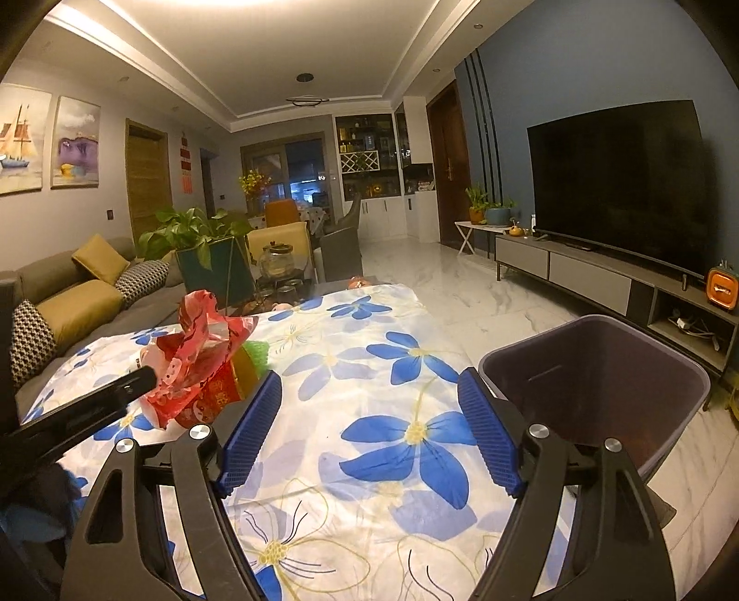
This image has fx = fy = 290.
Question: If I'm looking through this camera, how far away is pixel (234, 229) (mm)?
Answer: I'd estimate 528 mm.

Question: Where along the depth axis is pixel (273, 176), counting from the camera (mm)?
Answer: It's 4369 mm away.

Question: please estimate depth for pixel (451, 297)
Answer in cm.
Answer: 196.9 cm or so.

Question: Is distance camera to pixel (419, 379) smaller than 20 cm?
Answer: no

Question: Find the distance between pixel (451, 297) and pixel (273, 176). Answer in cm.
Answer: That's roughly 389.9 cm.

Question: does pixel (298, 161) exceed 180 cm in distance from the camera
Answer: yes

